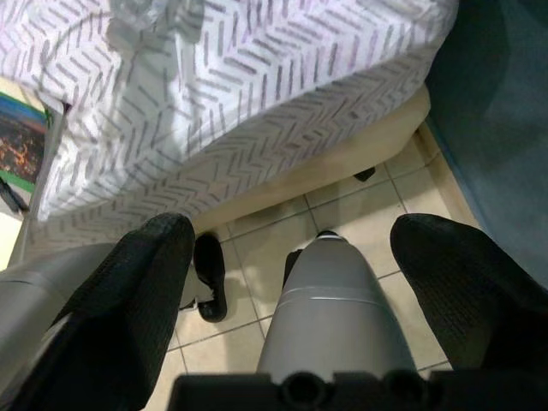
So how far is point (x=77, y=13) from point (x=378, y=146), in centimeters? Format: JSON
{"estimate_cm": 45.4}
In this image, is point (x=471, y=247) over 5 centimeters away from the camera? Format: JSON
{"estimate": true}
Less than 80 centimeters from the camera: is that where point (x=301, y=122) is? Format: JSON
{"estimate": true}
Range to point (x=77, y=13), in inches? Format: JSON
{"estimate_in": 15.6}
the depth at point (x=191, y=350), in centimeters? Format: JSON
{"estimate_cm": 77.9}
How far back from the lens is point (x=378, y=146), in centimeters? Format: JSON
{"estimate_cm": 57.0}
